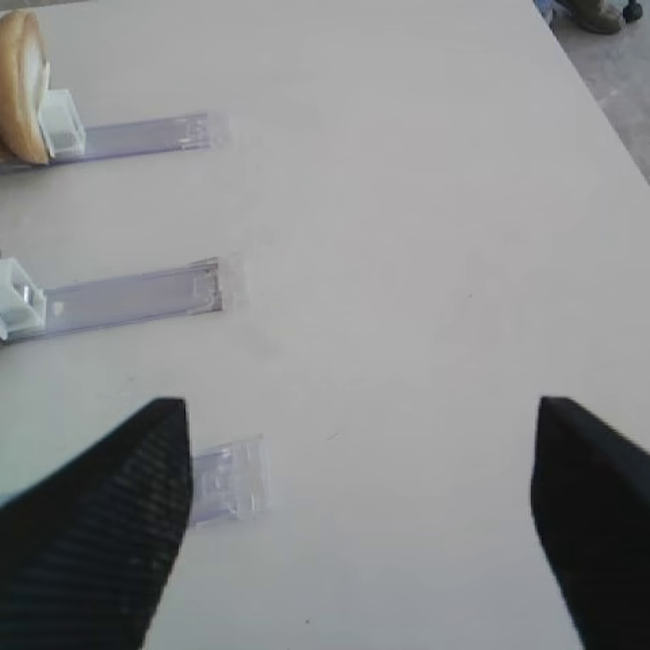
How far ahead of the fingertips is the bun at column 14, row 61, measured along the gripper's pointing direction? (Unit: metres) 0.330
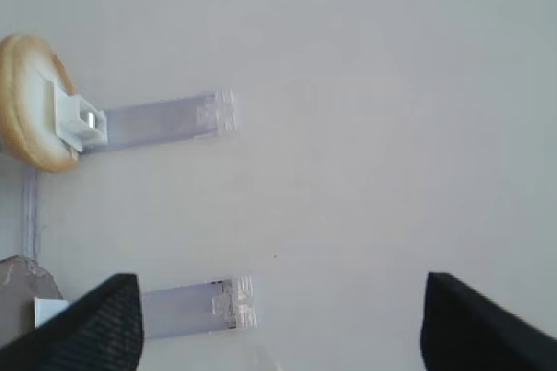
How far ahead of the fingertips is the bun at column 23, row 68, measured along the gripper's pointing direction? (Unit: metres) 0.202
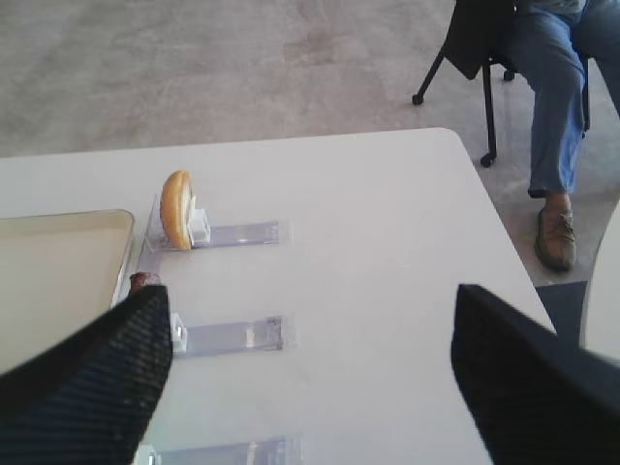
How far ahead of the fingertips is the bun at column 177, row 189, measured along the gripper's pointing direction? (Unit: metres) 0.409
